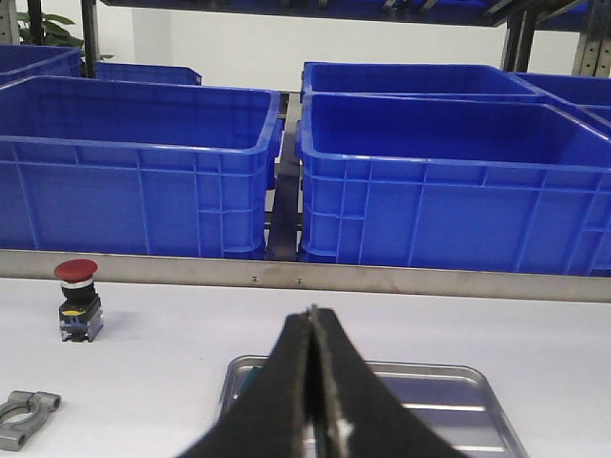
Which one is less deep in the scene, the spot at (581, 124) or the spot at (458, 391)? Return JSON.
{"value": "spot at (458, 391)"}
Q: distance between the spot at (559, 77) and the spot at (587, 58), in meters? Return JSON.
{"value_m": 0.539}
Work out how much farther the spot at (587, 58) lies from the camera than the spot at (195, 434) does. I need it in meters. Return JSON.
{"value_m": 1.089}
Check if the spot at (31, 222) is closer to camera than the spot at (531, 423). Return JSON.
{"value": false}
